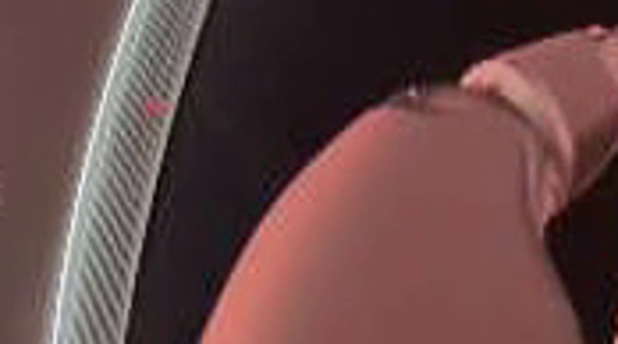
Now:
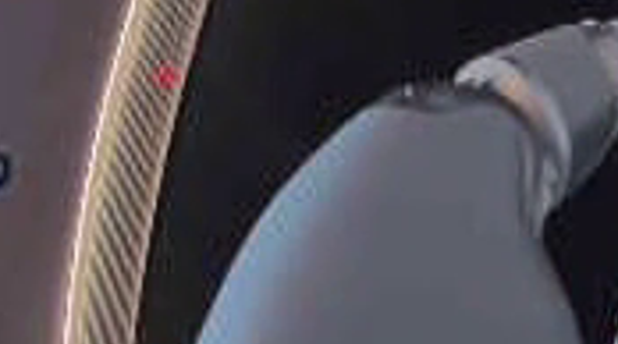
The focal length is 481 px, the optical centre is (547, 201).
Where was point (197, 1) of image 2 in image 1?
[189, 32]
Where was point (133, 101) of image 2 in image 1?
[121, 129]
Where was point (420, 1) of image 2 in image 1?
[413, 26]
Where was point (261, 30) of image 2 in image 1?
[253, 59]
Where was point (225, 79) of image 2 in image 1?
[217, 109]
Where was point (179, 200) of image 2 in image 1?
[170, 230]
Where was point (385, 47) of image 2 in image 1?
[378, 72]
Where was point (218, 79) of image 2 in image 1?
[210, 109]
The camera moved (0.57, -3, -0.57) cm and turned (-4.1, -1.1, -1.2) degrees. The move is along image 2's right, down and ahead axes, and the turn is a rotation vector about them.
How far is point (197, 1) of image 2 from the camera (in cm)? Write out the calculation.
Same point in image 1: (189, 32)
Lens distortion: too large to triangulate
Depth ≈ 112.7 cm
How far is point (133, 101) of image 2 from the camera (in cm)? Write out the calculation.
Same point in image 1: (121, 129)
Lens distortion: too large to triangulate
Depth ≈ 101.5 cm
